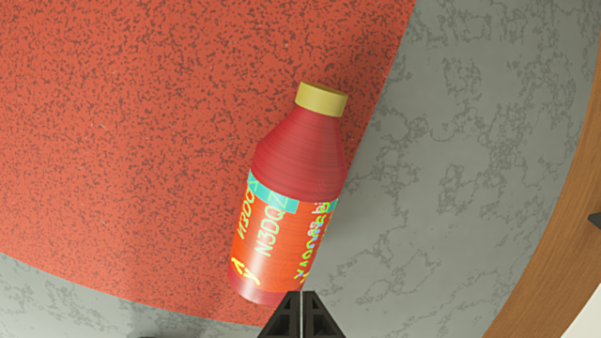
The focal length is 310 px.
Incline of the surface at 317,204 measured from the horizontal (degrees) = 18
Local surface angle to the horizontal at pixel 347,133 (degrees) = 0
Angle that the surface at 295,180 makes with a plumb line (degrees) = 75
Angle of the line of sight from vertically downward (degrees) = 26
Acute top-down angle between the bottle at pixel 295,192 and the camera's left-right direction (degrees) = 73
